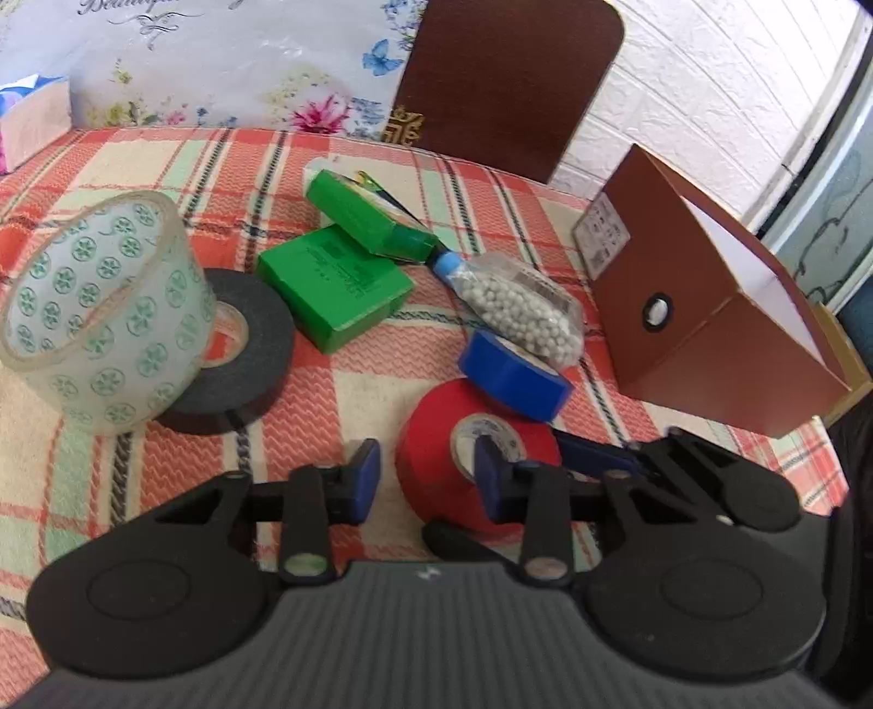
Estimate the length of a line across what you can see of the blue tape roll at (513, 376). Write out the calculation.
Real size ≈ 4.8 cm
Edges: (466, 348), (561, 406)
Size in pixels = sqrt((561 - 466)^2 + (406 - 348)^2) = 111 px
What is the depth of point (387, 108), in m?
0.33
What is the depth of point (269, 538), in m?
0.12
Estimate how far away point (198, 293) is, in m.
0.13
